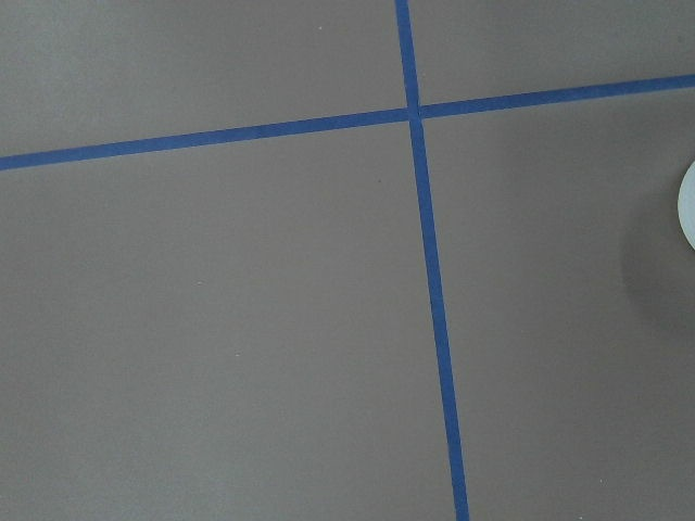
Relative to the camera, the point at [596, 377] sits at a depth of 37 centimetres.
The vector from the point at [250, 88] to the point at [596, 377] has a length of 33 centimetres.
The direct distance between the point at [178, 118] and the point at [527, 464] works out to 36 centimetres.
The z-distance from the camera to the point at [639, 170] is 37 centimetres.
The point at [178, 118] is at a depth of 38 centimetres.
